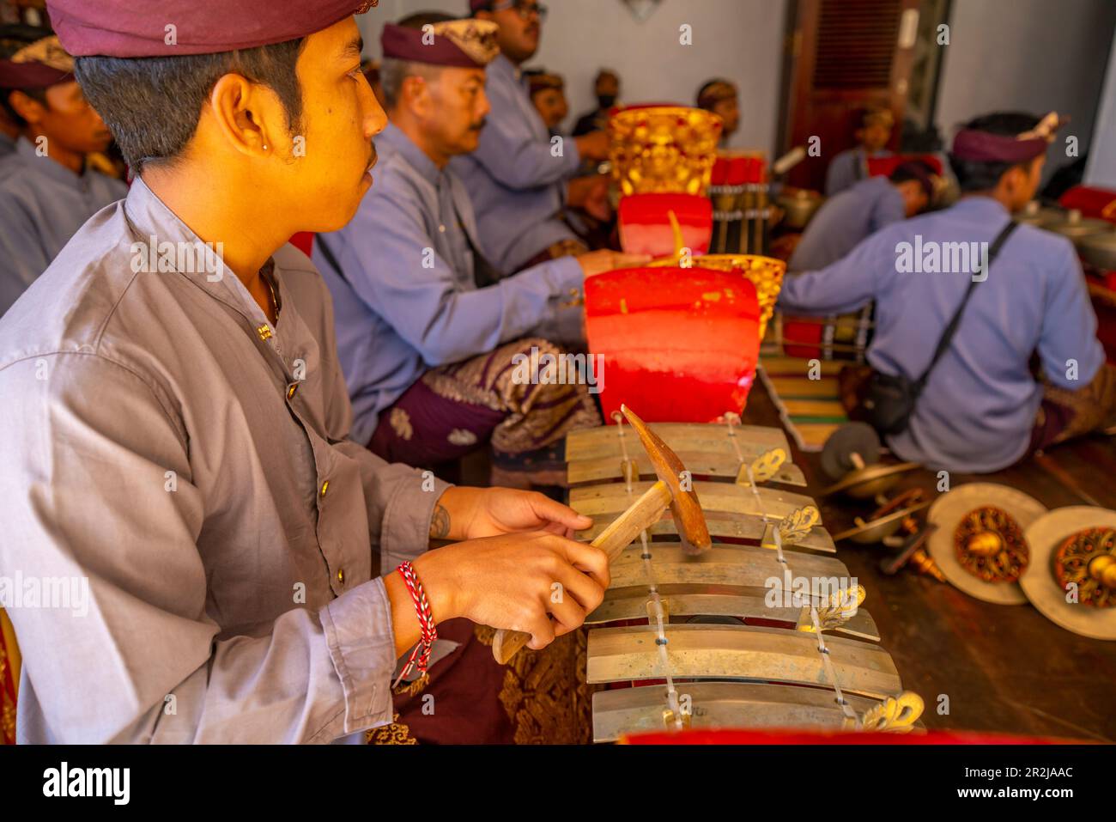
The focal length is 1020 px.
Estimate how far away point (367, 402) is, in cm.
173.9
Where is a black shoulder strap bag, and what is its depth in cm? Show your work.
Position in the image: (903, 390)
Endpoints: (871, 426), (1016, 222)
Apparent size = √((1016 - 871)² + (426 - 222)²) = 250 px
Actual size ≈ 52.4 cm
Depth = focal length × actual size / apparent size = 1020 × 52.4 / 250 = 213.8 cm
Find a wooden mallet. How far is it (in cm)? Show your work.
Position in the image: (639, 520)
Endpoints: (501, 662), (684, 465)
Apparent size = √((684 - 501)² + (662 - 465)²) = 269 px
Actual size ≈ 27.3 cm
Depth = focal length × actual size / apparent size = 1020 × 27.3 / 269 = 103.5 cm
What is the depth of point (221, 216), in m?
0.971
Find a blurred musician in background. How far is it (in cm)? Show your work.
Position in the image: (449, 282)
Endpoints: (405, 21), (499, 483)
Apparent size = √((499 - 405)² + (483 - 21)²) = 471 px
Actual size ≈ 78.7 cm
Depth = focal length × actual size / apparent size = 1020 × 78.7 / 471 = 170.4 cm
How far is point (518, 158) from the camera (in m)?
2.146
